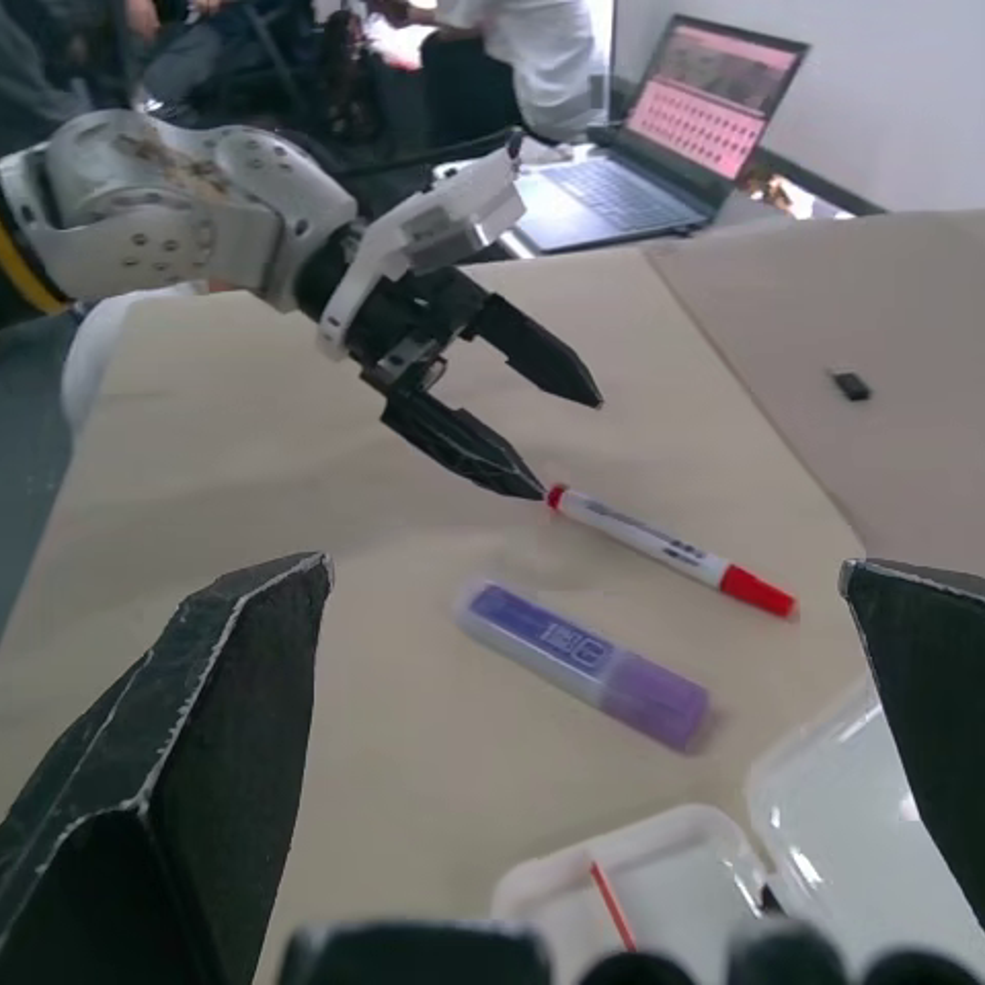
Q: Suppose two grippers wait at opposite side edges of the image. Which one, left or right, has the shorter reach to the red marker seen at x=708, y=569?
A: right
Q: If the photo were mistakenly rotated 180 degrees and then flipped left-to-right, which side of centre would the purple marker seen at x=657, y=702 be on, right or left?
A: right
